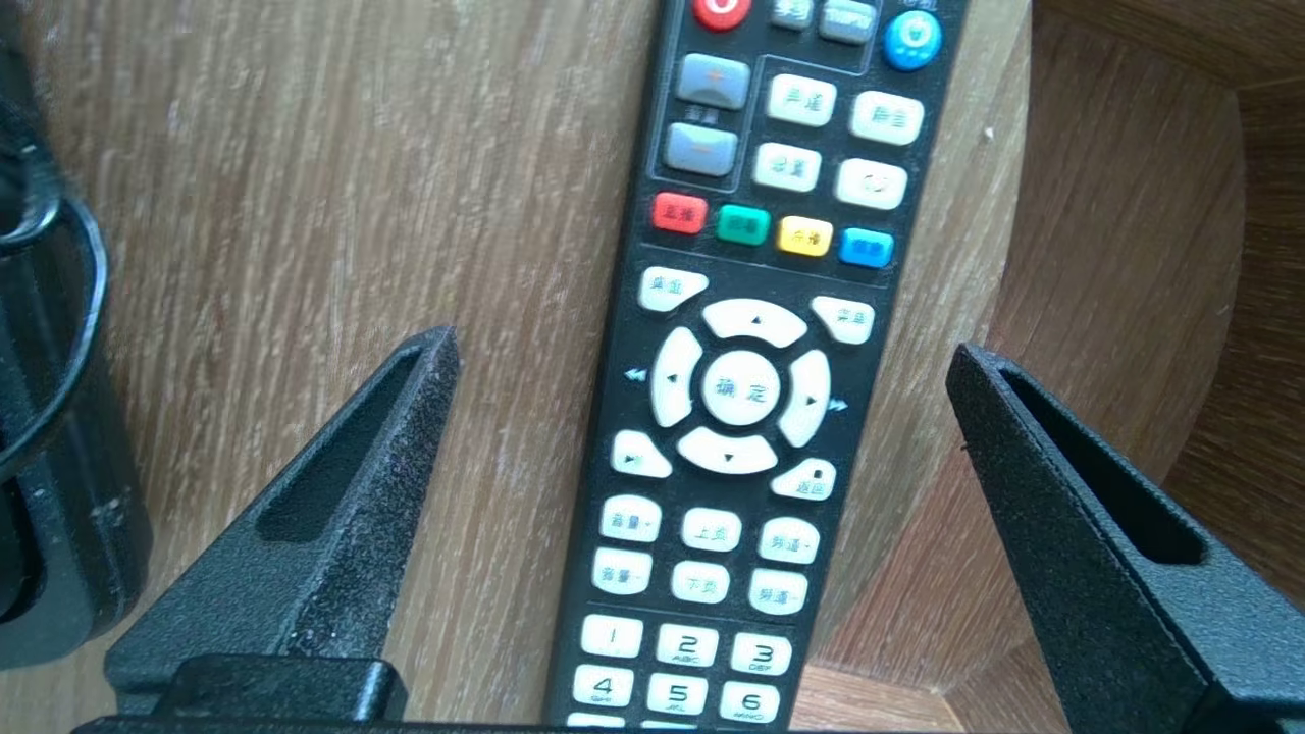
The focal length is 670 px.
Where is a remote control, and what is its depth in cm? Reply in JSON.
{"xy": [795, 90], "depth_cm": 11.3}
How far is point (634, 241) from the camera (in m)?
0.119
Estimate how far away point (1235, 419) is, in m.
0.246
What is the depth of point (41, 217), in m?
0.092
